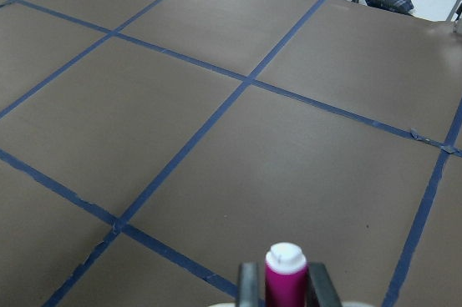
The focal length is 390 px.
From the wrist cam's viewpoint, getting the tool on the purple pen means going up.
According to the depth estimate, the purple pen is 14 cm from the camera.
